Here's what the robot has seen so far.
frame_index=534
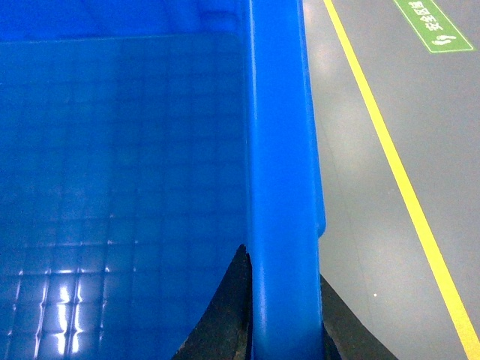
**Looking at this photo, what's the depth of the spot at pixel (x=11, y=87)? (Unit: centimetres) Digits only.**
26.5

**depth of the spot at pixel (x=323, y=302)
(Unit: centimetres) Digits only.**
7.0

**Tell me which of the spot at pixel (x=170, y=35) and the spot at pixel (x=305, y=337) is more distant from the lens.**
spot at pixel (x=170, y=35)

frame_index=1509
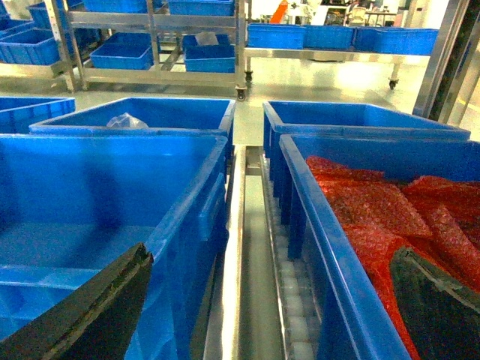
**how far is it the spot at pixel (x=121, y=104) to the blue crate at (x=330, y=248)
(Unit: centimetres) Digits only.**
85.7

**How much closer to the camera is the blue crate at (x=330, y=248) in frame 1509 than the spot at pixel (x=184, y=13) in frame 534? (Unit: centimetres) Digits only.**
5.0

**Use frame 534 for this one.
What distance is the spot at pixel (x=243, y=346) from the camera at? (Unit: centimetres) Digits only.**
6.3

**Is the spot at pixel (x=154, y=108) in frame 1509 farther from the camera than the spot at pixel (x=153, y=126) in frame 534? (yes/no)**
Yes

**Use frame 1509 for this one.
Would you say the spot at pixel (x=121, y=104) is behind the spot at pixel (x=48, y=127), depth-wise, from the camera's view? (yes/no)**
Yes

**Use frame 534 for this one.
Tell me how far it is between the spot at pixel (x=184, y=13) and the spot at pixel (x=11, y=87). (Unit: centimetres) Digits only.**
16.8

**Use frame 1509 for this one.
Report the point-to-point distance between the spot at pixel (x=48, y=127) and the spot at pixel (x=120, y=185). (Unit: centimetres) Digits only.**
18.8

